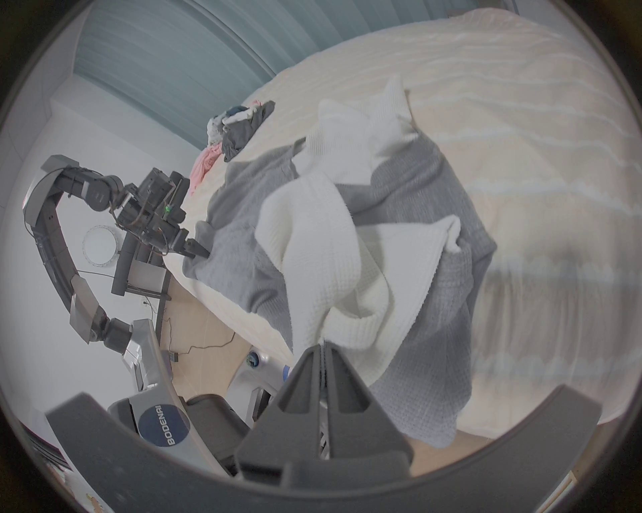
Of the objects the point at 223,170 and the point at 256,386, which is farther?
the point at 223,170

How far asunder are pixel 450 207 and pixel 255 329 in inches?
11.05

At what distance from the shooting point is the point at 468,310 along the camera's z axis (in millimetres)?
100

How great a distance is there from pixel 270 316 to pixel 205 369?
1331mm

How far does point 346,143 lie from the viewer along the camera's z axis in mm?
208

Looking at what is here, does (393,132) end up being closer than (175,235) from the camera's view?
Yes

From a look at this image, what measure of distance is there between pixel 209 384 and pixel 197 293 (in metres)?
1.046

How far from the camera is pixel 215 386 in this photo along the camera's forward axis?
870 millimetres

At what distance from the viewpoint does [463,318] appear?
0.096m

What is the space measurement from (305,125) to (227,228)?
0.266 metres

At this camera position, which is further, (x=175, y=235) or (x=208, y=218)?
(x=208, y=218)

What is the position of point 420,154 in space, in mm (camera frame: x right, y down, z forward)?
(100, -102, 142)

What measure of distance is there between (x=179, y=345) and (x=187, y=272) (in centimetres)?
162.9

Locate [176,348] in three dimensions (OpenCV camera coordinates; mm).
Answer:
(-1474, 943, 1320)

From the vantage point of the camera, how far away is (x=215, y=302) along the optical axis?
0.315 m

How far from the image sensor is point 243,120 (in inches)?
19.01

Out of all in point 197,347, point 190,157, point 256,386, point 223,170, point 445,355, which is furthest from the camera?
point 190,157

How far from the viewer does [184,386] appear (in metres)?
1.074

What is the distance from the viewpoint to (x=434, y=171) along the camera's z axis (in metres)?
0.141

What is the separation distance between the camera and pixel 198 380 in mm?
979

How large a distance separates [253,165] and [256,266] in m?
0.260

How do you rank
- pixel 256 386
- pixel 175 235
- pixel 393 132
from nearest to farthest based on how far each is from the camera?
pixel 393 132 < pixel 175 235 < pixel 256 386

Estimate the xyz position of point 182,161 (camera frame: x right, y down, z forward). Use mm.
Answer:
(-1835, -1263, 1746)
